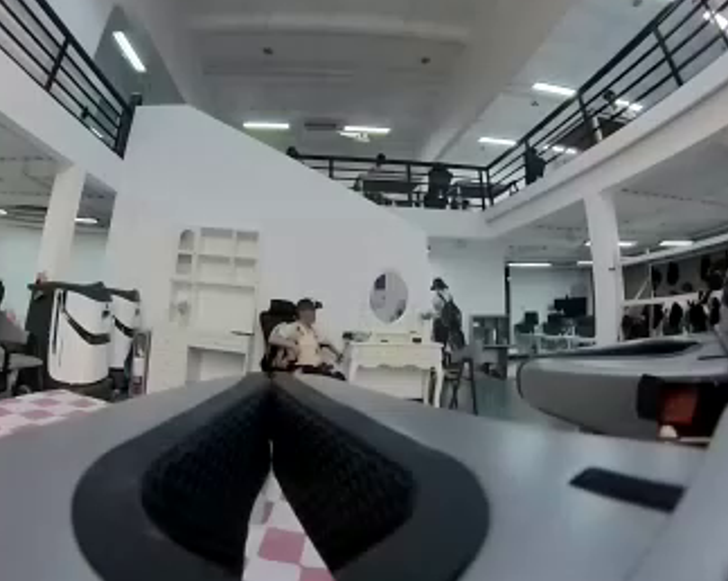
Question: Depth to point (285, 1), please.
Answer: approx. 4.07 meters

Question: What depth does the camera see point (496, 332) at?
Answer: approx. 6.76 meters

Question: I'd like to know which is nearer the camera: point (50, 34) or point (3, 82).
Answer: point (3, 82)

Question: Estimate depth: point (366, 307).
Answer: approx. 3.83 meters

